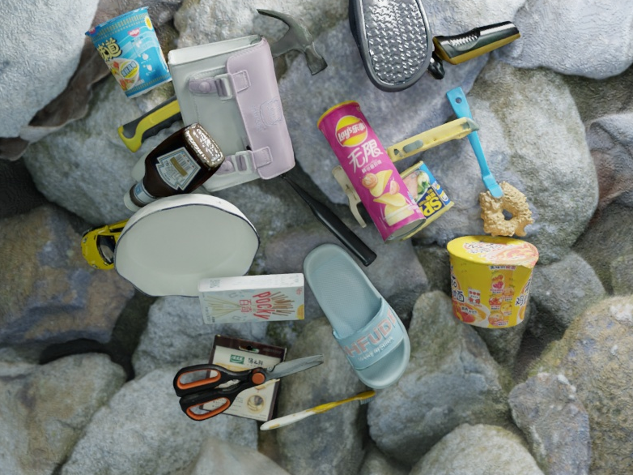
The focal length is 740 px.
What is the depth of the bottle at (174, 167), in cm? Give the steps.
Opposite edges: (126, 205), (214, 140)
True size parallel to the image plane ≈ 15.5 cm
Size in the image = √((214 - 126)² + (205 - 140)²) = 109 px
Distance = focal length · true size / size in the image = 740 · 15.5 / 109 = 105.2 cm
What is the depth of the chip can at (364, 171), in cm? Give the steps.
Opposite edges: (330, 107), (406, 234)
True size parallel to the image plane ≈ 21.6 cm
Size in the image = √((406 - 330)² + (234 - 107)²) = 148 px
Distance = focal length · true size / size in the image = 740 · 21.6 / 148 = 108.0 cm
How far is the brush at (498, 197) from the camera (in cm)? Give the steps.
Opposite edges: (461, 87), (501, 236)
True size parallel to the image plane ≈ 23.9 cm
Size in the image = √((501 - 461)² + (236 - 87)²) = 154 px
Distance = focal length · true size / size in the image = 740 · 23.9 / 154 = 114.8 cm
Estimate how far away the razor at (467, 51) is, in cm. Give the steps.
Opposite edges: (428, 69), (514, 24)
True size parallel to the image plane ≈ 15.0 cm
Size in the image = √((514 - 428)² + (69 - 24)²) = 97 px
Distance = focal length · true size / size in the image = 740 · 15.0 / 97 = 114.4 cm
